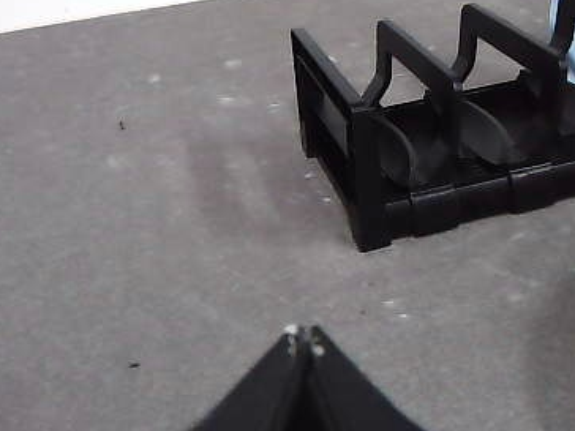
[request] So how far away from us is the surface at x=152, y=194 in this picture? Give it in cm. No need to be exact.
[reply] It's roughly 42cm from the lens.
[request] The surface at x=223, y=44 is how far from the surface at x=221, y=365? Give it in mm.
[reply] About 396mm apart.
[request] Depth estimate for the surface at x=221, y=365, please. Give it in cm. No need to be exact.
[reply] The surface at x=221, y=365 sits about 30cm away.
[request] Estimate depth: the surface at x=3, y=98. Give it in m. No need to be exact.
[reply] 0.57m or so.
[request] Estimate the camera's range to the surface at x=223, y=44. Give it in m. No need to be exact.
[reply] Its depth is about 0.63m.
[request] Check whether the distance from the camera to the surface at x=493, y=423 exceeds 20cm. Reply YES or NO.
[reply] YES.
